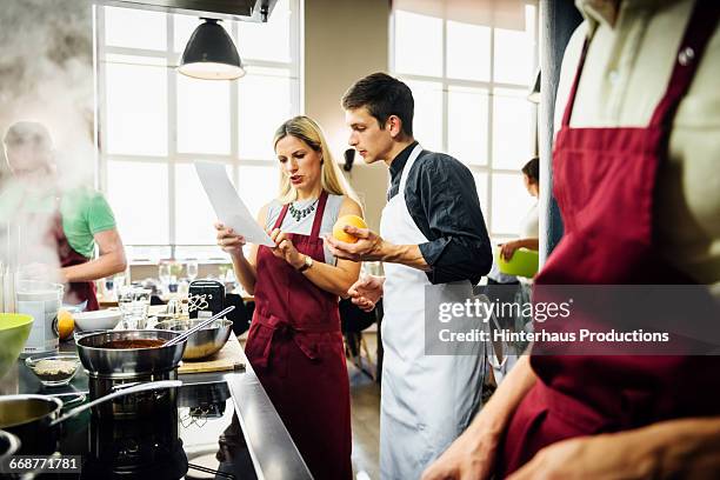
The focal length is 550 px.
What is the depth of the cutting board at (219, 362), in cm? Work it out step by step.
Endpoints: (178, 374), (239, 340)
Real span ≈ 19.9 cm
Span in pixels = √((239 - 178)² + (374 - 340)²) = 70 px
Distance = focal length · real span / span in pixels = 550 · 19.9 / 70 = 156.4 cm
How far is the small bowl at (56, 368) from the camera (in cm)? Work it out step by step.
Endpoints: (26, 365), (79, 360)
Real span ≈ 12.9 cm
Span in pixels = √((79 - 26)² + (365 - 360)²) = 53 px
Distance = focal length · real span / span in pixels = 550 · 12.9 / 53 = 133.9 cm
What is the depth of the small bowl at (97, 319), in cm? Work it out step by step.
Endpoints: (75, 323), (121, 317)
Real span ≈ 15.5 cm
Span in pixels = √((121 - 75)² + (323 - 317)²) = 46 px
Distance = focal length · real span / span in pixels = 550 · 15.5 / 46 = 185.3 cm
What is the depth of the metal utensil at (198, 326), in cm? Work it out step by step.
Endpoints: (165, 346), (234, 306)
Real span ≈ 17.9 cm
Span in pixels = √((234 - 165)² + (346 - 306)²) = 80 px
Distance = focal length · real span / span in pixels = 550 · 17.9 / 80 = 123.1 cm
